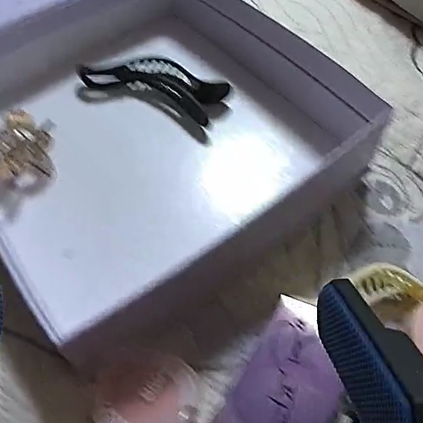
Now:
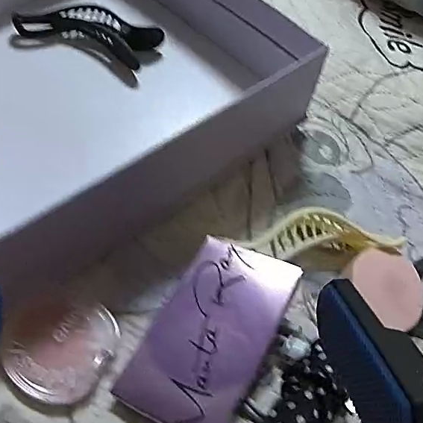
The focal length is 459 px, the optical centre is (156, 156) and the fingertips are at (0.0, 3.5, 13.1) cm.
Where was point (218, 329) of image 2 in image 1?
[295, 386]
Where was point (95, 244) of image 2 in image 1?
[179, 308]
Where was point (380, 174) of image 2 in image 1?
out of view
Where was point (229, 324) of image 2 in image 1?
[305, 381]
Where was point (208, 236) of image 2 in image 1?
[282, 295]
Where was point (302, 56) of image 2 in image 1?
[372, 117]
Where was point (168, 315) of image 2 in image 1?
[250, 373]
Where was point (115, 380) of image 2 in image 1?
out of view
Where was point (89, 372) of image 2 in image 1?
out of view
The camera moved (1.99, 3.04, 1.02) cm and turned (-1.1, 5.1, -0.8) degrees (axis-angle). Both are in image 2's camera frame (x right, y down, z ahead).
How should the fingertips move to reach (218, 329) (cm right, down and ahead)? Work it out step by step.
In image 1: (295, 386)
Lens distortion: too large to triangulate
Estimated depth ≈ 18.6 cm
Right of the camera ≈ 2.6 cm
Down from the camera ≈ 7.4 cm
Offset = (right, down, depth) - fingertips = (2.6, 7.4, 18.6) - (0.0, 3.5, 13.1) = (2.6, 3.9, 5.5) cm
Between the fingers? no
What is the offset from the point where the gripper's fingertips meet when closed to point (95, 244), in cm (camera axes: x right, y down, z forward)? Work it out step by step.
In image 1: (179, 308)
Lens distortion: too large to triangulate
Estimated depth ≈ 21.2 cm
Right of the camera = (x - centre x) * depth / focal length = (95 - 156) * 21.2 / 459 = -2.8 cm
Down from the camera = (y - centre y) * depth / focal length = (244 - 156) * 21.2 / 459 = 4.1 cm
Offset = (right, down, depth) - fingertips = (-2.8, 4.1, 21.2) - (0.0, 3.5, 13.1) = (-2.8, 0.6, 8.1) cm
Between the fingers? no
